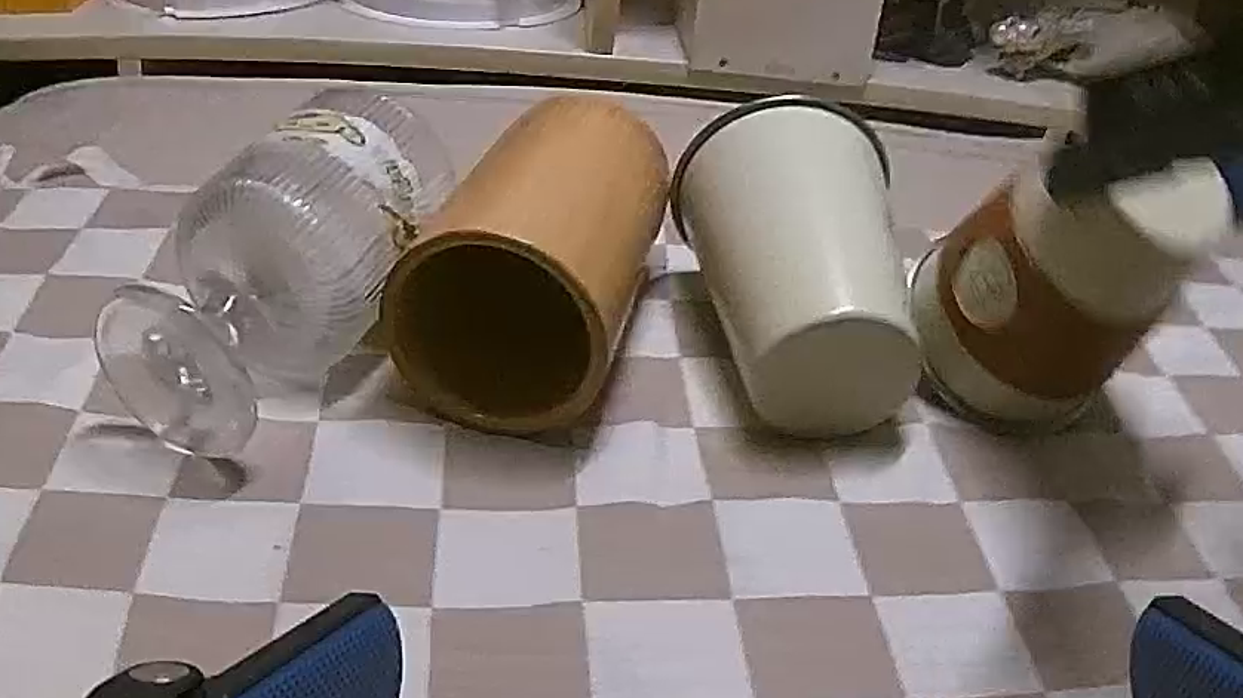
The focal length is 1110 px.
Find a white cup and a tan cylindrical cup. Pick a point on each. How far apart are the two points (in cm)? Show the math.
White cup: at (780, 197), depth: about 37.3 cm
Tan cylindrical cup: at (509, 304), depth: about 36.3 cm
Difference in the image plane: about 9.7 cm
Depth difference = 37.3 - 36.3 = 1.0 cm
Total distance = sqrt(difference in the image plane^2 + depth difference^2) = sqrt(9.7^2 + 1.0^2) = 9.8 cm
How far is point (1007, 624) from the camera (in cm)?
30.9
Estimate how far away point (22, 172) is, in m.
0.46
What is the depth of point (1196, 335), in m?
0.47
